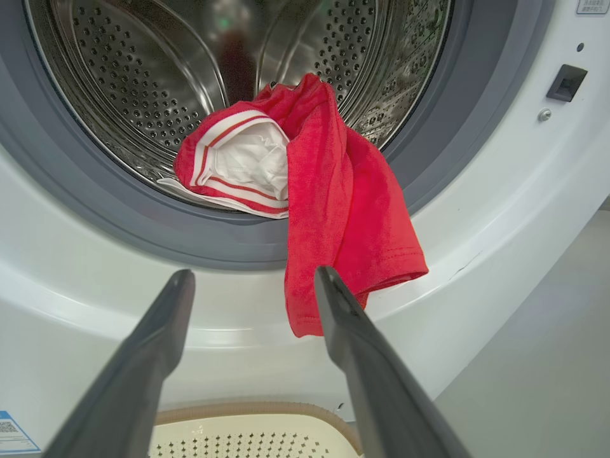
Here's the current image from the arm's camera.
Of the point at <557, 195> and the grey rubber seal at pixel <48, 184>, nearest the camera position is the grey rubber seal at pixel <48, 184>.
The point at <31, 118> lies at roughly 128 mm from the camera.
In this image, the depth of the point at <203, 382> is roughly 261 mm.
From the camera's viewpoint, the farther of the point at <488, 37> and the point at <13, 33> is the point at <488, 37>.
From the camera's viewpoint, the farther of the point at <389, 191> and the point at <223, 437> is the point at <223, 437>.
